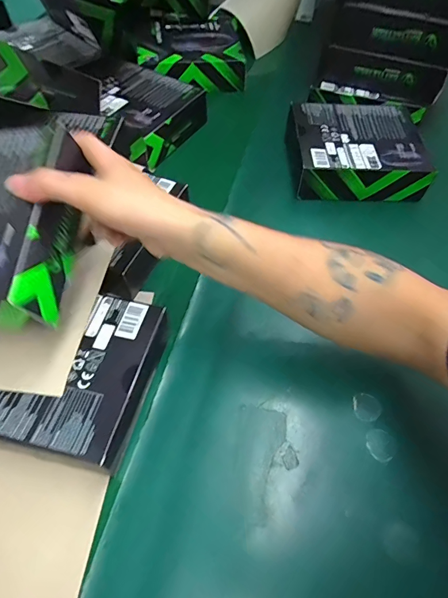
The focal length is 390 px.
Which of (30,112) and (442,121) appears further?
(442,121)

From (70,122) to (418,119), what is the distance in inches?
19.81

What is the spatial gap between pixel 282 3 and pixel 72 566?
3.093ft

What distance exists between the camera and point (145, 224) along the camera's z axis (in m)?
0.31

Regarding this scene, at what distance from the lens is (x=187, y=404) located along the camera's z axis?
15.18 inches

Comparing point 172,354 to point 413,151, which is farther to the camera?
point 413,151

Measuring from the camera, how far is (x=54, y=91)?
1.594ft

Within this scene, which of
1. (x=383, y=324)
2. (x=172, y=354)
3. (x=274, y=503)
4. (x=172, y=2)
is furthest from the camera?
(x=172, y=2)

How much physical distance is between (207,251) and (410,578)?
0.32 m

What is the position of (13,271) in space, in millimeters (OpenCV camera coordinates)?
(-147, -18, 281)

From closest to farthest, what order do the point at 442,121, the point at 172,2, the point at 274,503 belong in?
the point at 274,503, the point at 442,121, the point at 172,2

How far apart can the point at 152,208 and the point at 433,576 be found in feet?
1.22

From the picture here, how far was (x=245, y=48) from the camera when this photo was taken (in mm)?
765

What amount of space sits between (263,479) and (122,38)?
731mm

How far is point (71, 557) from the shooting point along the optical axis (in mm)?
330

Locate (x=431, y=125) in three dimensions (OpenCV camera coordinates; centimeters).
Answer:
(32.8, -27.3, 60.7)

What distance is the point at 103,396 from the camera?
346 millimetres

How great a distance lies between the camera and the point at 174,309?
44.5cm

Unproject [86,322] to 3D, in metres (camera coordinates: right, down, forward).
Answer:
(-0.134, 0.024, 0.387)

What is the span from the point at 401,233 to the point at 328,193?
5.56 inches

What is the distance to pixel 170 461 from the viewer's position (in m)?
0.36

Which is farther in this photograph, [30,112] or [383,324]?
[30,112]

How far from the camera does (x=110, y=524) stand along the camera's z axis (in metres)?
0.33
